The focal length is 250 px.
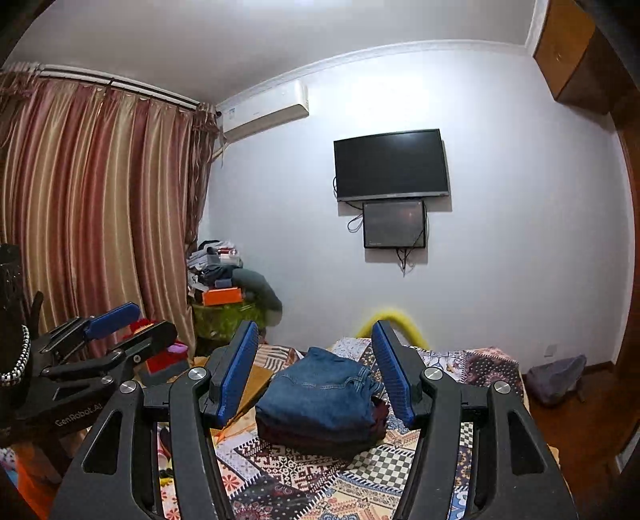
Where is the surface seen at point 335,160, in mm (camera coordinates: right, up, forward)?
(157, 706, 1562)

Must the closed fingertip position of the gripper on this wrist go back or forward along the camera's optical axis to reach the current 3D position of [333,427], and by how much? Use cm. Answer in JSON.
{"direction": "forward", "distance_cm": 25.5}

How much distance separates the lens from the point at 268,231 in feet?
6.341

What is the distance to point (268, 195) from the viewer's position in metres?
1.903

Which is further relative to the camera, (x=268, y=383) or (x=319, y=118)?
(x=319, y=118)

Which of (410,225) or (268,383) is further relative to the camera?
(410,225)

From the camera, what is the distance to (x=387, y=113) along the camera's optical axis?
4.638 feet

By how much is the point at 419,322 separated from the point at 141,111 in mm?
2652

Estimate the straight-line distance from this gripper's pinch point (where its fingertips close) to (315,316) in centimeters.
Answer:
173.3

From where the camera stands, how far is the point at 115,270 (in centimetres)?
129.6

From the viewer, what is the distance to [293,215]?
181.9 cm

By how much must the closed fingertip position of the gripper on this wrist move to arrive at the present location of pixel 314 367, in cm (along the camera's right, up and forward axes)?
(0.3, -21.7, 44.9)

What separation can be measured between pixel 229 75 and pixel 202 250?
1.571 m

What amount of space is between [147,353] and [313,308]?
1726 mm

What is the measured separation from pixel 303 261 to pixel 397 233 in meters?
0.725

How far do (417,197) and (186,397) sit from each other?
154.5cm

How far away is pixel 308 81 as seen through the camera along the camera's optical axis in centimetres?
163.4

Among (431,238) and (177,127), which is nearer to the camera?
(431,238)

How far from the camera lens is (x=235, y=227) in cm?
208.6

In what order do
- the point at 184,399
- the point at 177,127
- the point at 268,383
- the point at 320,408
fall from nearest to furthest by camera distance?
the point at 184,399 < the point at 320,408 < the point at 268,383 < the point at 177,127

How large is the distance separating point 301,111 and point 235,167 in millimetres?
788

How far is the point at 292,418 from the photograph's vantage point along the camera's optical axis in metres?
0.407

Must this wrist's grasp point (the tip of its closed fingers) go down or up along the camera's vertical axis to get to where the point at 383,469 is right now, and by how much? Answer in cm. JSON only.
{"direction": "down", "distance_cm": 40.4}

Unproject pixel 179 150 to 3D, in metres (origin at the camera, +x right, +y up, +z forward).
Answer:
(-1.147, 0.990, 1.742)

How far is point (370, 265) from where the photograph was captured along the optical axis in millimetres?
1601

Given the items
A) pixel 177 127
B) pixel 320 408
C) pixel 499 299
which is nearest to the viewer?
pixel 320 408

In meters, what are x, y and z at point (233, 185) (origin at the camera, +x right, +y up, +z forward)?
(-0.706, 0.718, 2.060)
